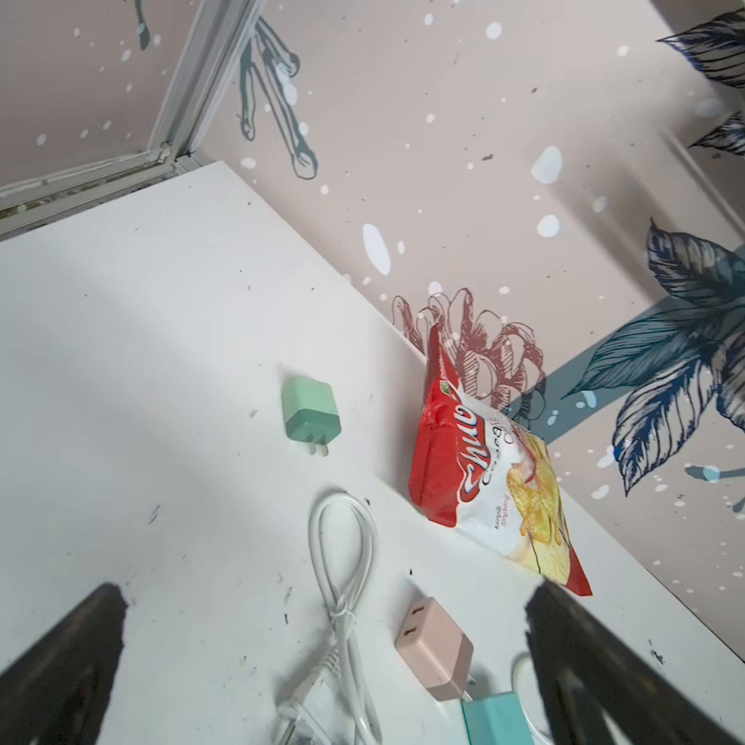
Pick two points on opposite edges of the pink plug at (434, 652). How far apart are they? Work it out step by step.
Real size ≈ 4.5 cm
Opposite edges: (412, 672), (461, 629)
Apparent size = √((461 - 412)² + (672 - 629)²) = 65 px
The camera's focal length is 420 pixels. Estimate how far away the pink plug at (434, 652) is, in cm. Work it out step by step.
Depth = focal length · real size / apparent size = 420 · 4.5 / 65 = 29.1 cm
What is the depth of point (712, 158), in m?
0.408
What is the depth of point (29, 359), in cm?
25.2
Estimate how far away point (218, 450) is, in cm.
29.7
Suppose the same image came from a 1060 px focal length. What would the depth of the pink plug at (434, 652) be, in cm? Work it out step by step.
Depth = focal length · real size / apparent size = 1060 · 4.5 / 65 = 73.4 cm
